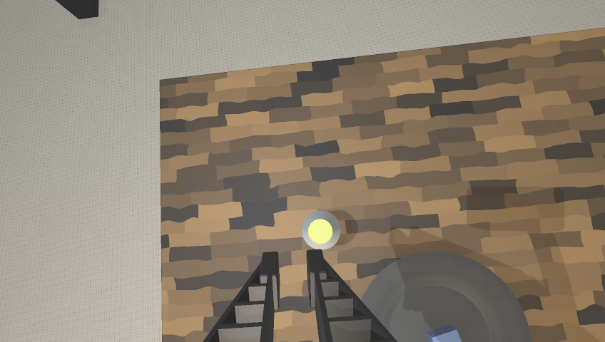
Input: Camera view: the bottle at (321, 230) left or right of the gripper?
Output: right
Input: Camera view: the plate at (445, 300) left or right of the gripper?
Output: right
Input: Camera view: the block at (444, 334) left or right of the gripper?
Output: right
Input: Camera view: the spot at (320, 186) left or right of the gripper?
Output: right
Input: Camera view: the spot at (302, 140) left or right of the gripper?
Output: right
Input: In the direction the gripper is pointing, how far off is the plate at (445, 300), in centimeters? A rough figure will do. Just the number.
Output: 27
